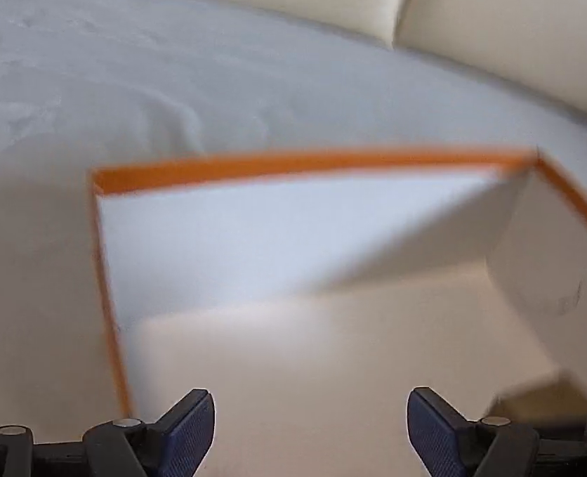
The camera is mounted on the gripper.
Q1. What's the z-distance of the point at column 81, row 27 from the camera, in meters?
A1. Maybe 0.694 meters.

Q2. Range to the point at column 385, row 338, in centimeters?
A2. 34.3 centimeters.

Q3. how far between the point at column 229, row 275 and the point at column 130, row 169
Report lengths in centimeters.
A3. Estimated: 10.1 centimeters.

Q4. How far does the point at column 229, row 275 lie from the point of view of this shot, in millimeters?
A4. Roughly 318 millimeters from the viewpoint.

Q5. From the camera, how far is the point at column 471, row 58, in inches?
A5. I'd estimate 31.5 inches.

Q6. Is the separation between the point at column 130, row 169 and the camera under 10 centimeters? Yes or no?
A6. no

